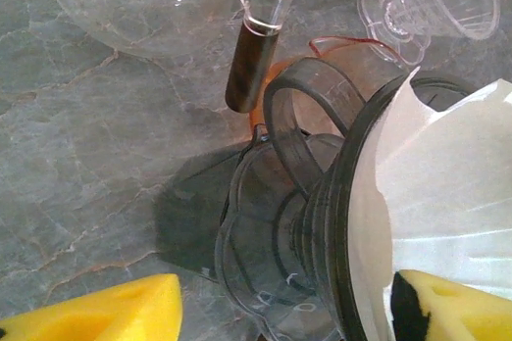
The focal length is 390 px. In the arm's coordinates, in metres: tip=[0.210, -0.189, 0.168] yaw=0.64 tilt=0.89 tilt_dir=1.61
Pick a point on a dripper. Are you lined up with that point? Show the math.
Dripper: at (276, 256)
Going straight down, the gripper lands at: (131, 265)
Gap right in the image ≈ 0.033 m
Gap up in the image ≈ 0.006 m
Image right, in the arm's axes = (cos(yaw), sin(yaw)) = (cos(0.64), sin(0.64)) = (0.802, 0.597)
Image up, in the arm's axes = (-sin(yaw), cos(yaw)) = (-0.597, 0.802)
Move = gap right × image right + gap up × image up = 0.033 × (0.802, 0.597) + 0.006 × (-0.597, 0.802) = (0.023, 0.025) m
Goal = tip + move = (0.210, -0.189) + (0.023, 0.025) = (0.233, -0.164) m
Distance to move = √(0.023² + 0.025²) = 0.034 m
Lined up (within 0.02 m)? 0.034 ≥ 0.02, so no
